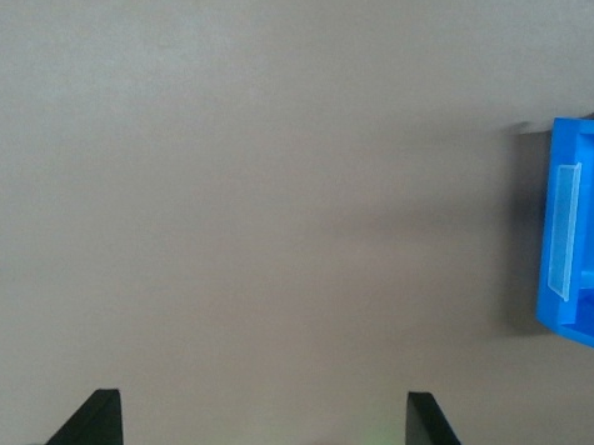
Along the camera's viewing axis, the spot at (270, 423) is 68 centimetres out.
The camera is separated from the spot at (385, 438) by 68 centimetres.
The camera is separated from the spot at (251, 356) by 65 centimetres.
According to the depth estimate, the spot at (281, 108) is 57 centimetres from the camera.
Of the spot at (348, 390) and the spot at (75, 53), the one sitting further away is the spot at (348, 390).
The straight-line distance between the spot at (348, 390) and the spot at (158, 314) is 28 centimetres.
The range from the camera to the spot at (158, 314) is 64 centimetres.
